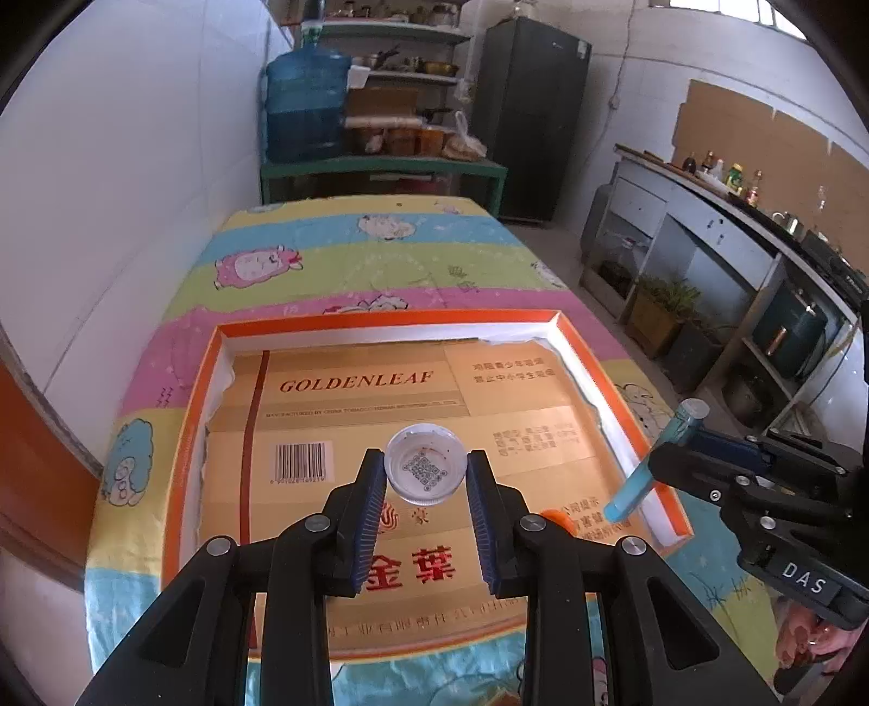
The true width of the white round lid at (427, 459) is 0.031 m.
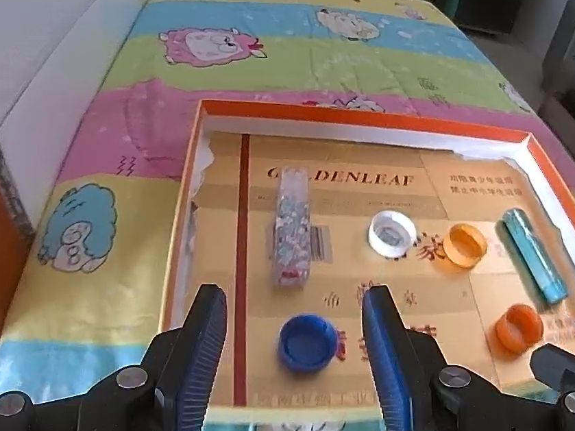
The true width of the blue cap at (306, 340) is 0.030 m.
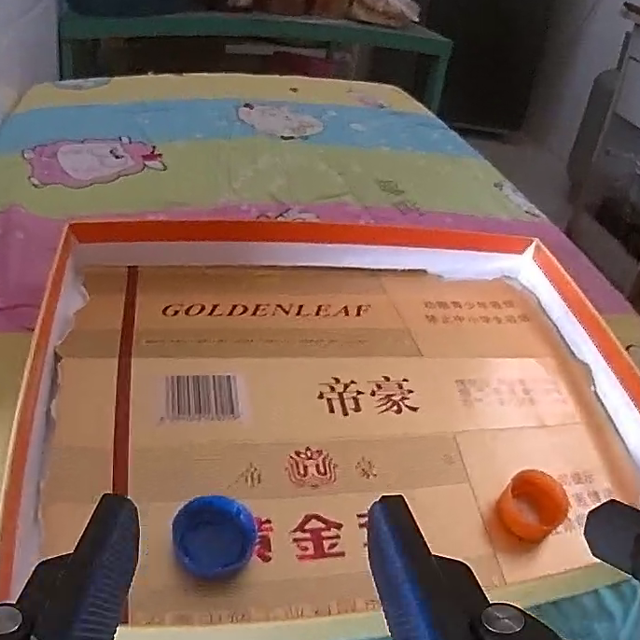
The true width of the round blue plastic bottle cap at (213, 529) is 0.030 m.
